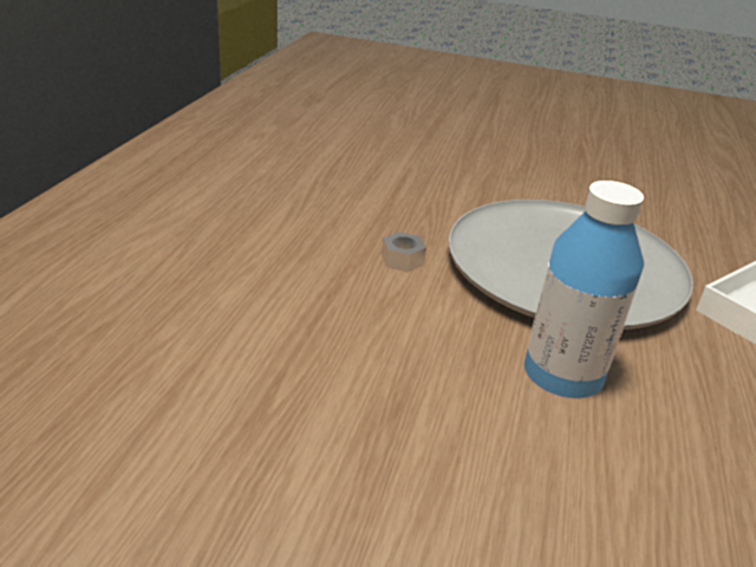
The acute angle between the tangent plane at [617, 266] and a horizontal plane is 62°.
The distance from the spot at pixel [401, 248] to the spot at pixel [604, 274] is 0.197 m.
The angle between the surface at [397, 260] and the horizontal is 90°.
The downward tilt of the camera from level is 33°.
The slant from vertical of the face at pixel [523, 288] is 90°.
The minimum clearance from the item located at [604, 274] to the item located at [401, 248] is 0.125 m.
